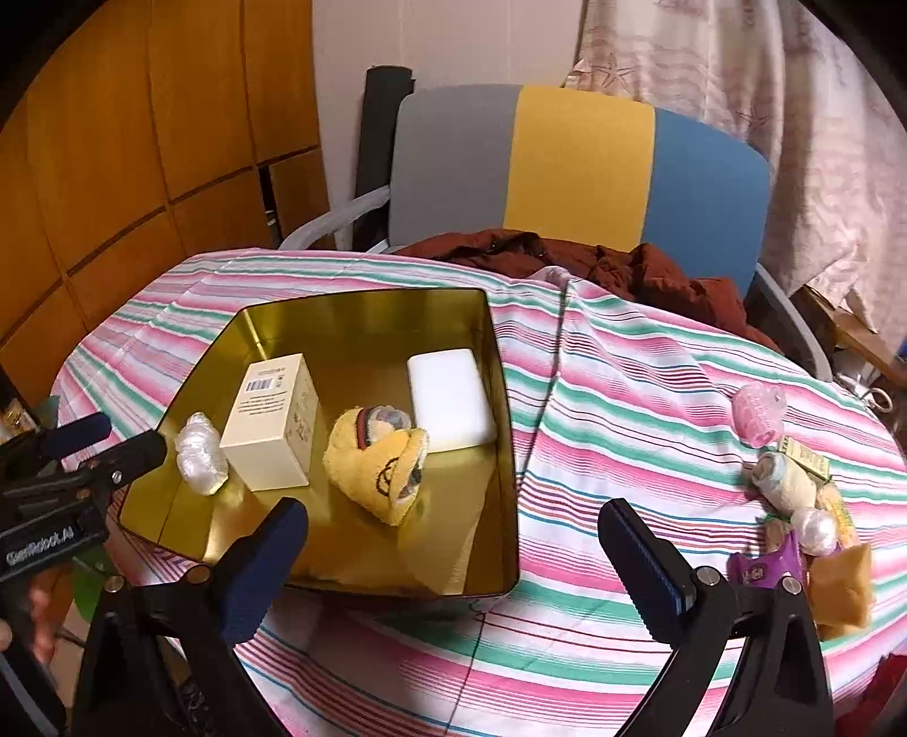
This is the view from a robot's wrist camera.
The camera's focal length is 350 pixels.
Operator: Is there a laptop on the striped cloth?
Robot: No
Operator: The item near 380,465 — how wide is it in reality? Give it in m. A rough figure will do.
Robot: 0.06 m
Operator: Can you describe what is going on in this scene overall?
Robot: Dark gripper jaws reach over a surface covered with a striped cloth, where an open metal container holds a few items, including a carton and a white block. More small objects are piled on the cloth to the right. A chair with a garment on its seat stands behind, with wooden panels on the left and a patterned curtain on the right.
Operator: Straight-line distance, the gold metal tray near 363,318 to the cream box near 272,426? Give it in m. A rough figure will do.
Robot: 0.16 m
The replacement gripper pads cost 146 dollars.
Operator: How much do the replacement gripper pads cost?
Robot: 146 dollars
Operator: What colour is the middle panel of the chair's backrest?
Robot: Yellow
